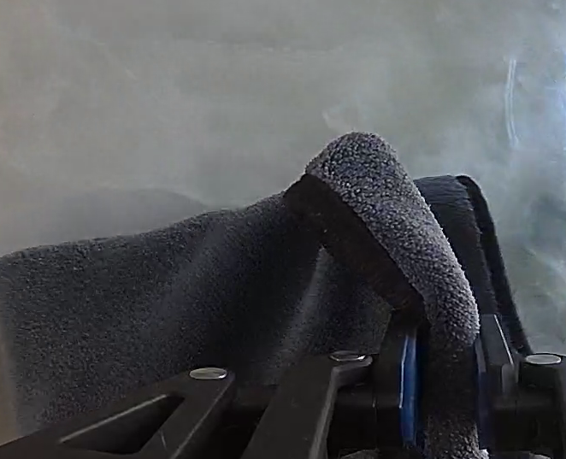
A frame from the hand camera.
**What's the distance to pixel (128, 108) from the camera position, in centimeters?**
~24.3 centimeters.

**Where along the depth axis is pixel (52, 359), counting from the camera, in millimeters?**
~186 millimeters.

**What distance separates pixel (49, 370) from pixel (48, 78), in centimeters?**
~11.5 centimeters.

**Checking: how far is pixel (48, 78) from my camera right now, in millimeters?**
~238 millimeters.

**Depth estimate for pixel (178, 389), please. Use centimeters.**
~9.7 centimeters.

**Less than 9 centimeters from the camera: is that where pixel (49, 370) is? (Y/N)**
N.

